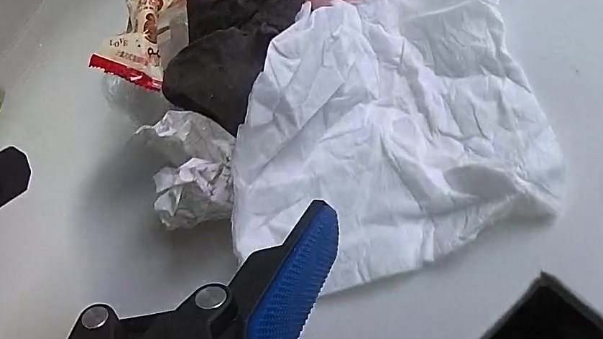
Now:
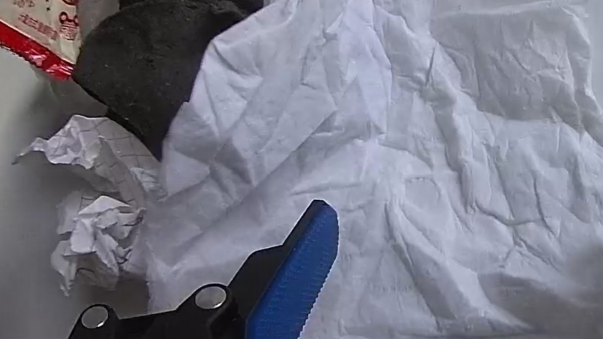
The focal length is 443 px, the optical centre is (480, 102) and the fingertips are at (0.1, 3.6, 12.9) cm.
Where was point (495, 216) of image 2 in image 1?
[451, 136]
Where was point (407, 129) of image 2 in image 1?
[391, 94]
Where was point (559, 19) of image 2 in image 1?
[480, 9]
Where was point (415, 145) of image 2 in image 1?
[397, 102]
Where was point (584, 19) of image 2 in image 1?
[497, 6]
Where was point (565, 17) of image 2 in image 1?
[484, 7]
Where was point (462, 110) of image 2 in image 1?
[424, 76]
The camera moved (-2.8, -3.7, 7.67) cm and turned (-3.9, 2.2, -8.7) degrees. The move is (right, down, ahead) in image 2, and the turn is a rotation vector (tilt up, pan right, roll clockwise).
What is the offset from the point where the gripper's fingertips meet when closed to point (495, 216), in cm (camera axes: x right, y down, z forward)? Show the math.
Same point in image 1: (451, 136)
Lens distortion: small
With the camera's turn undone = (451, 136) rotated by (3.9, -2.2, 8.7) degrees = (431, 100)
Parallax in y = 100 − 216 = -116 px
Pixels from centre = 100 − 102 = -2 px
Depth = (focal length × move down − pixels from centre × move ahead) / parallax = (443 × (-3.7) − (-2) × 7.67) / (-116) = (-1639.1 − (-15.34)) / (-116) = -1623.76 / (-116) = 14.0 cm
Right of the camera = (x − centre x) × depth / focal length = (495 − 480) × 14.0 / 443 = 0.5 cm
Down from the camera = (y − centre y) × depth / focal length = (216 − 102) × 14.0 / 443 = 3.6 cm
From the fingertips = (right, down, depth) − fingertips = (0.5, 3.6, 14.0) − (0.1, 3.6, 12.9) = (0.4, 0.0, 1.1) cm
Between the fingers? maybe
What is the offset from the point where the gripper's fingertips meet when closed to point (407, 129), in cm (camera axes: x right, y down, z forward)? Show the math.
Same point in image 1: (391, 94)
Lens distortion: small
With the camera's turn undone = (391, 94) rotated by (3.9, -2.2, 8.7) degrees = (377, 49)
Parallax in y = 49 − 129 = -80 px
Pixels from centre = 49 − 102 = -53 px
Depth = (focal length × move down − pixels from centre × move ahead) / parallax = (443 × (-3.7) − (-53) × 7.67) / (-80) = (-1639.1 − (-406.51)) / (-80) = -1232.59 / (-80) = 15.4 cm
Right of the camera = (x − centre x) × depth / focal length = (407 − 480) × 15.4 / 443 = -2.5 cm
Down from the camera = (y − centre y) × depth / focal length = (129 − 102) × 15.4 / 443 = 0.9 cm
From the fingertips = (right, down, depth) − fingertips = (-2.5, 0.9, 15.4) − (0.1, 3.6, 12.9) = (-2.6, -2.7, 2.5) cm
Between the fingers? no
